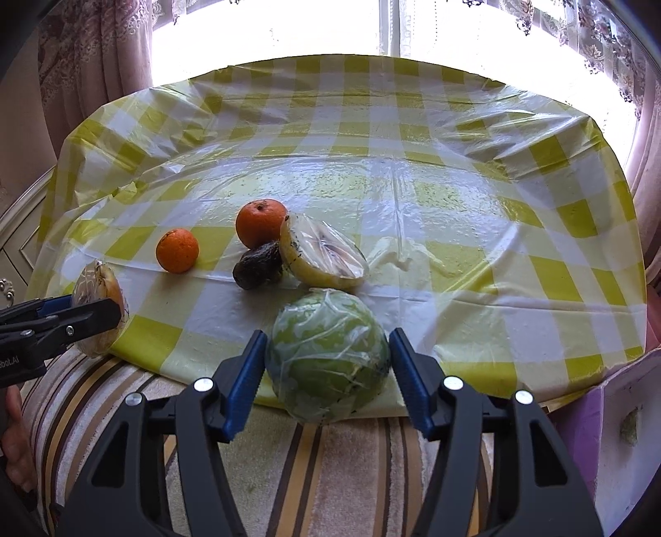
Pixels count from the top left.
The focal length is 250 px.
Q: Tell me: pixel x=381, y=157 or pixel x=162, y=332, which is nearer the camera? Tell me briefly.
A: Pixel x=162, y=332 is nearer.
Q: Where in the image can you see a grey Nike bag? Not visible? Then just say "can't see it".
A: can't see it
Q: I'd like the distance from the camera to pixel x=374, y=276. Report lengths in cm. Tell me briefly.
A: Its depth is about 18.1 centimeters.
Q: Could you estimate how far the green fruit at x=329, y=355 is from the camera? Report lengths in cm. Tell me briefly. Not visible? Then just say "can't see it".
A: Looks like 9.1 centimeters.
